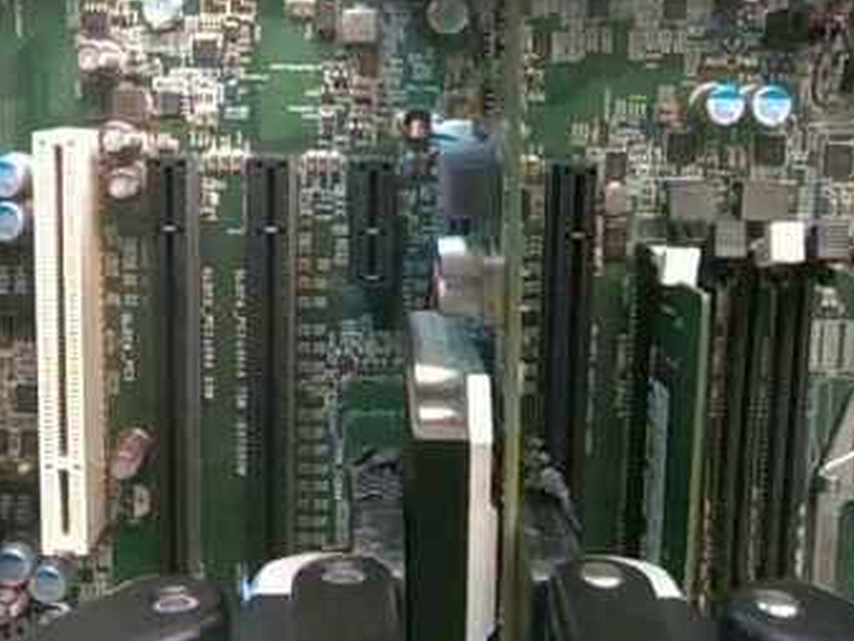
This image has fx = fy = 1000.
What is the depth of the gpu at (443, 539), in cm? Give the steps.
Actual span ≈ 1.2 cm
Edges: (406, 539), (495, 539)
Span in pixels = 495 − 406 = 89 px
Distance = focal length × actual span / span in pixels = 1000 × 1.2 / 89 = 13.5 cm
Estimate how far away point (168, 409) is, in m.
0.21
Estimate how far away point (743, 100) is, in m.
0.20
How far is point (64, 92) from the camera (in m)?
0.21
